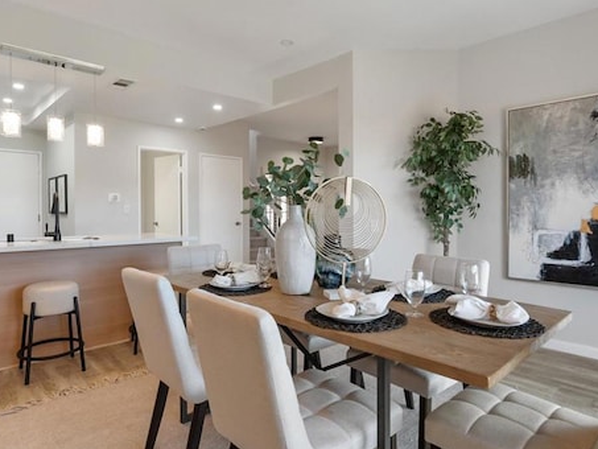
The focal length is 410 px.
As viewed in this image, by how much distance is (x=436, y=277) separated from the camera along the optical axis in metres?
2.27

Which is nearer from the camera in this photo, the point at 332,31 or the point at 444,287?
the point at 444,287

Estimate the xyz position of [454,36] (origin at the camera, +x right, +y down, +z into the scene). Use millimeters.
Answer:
(1304, -1579, 3495)

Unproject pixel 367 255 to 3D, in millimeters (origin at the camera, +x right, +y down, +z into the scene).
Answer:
(295, 134, 1784)

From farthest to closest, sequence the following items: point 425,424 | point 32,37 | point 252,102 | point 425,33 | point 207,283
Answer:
1. point 252,102
2. point 425,33
3. point 32,37
4. point 207,283
5. point 425,424

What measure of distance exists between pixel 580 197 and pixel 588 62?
993 millimetres

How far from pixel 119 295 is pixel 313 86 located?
2655 millimetres

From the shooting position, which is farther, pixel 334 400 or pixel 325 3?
pixel 325 3

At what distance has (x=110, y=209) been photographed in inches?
201

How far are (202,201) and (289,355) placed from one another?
352 cm

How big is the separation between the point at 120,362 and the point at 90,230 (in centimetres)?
253

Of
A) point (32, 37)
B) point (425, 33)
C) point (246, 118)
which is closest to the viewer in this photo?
point (32, 37)

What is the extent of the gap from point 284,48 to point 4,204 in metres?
4.64

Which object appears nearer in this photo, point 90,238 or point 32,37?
point 32,37

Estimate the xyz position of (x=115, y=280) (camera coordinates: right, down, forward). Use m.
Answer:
(-1.54, 0.47, 3.39)

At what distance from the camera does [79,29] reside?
123 inches

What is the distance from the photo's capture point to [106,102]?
439cm

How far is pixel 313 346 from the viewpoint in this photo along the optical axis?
2.15m

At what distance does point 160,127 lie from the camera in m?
5.50

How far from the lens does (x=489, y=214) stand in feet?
11.8

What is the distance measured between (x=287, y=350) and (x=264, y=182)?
1.54 m

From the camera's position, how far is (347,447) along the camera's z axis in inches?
48.3

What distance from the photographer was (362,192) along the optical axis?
187 cm
